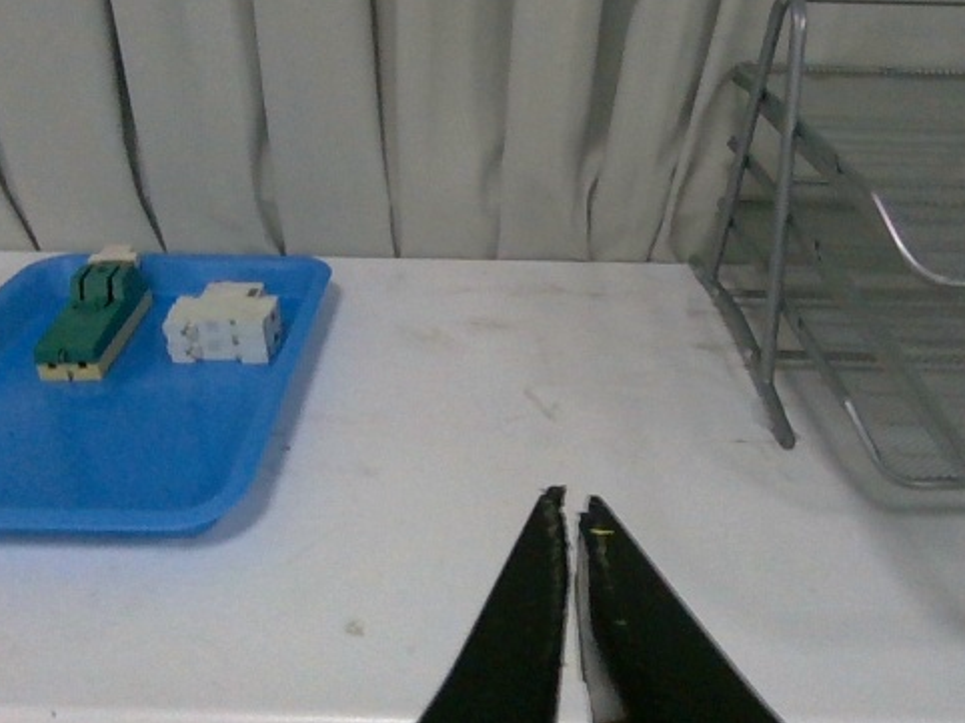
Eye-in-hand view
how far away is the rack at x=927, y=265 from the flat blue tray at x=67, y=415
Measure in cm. 53.1
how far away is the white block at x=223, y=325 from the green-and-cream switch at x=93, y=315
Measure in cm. 11.0
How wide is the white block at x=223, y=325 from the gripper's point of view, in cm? 8.6
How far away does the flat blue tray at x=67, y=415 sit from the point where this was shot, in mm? 539
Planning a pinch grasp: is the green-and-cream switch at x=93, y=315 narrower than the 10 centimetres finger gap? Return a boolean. True
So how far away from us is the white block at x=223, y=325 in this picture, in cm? 57.8
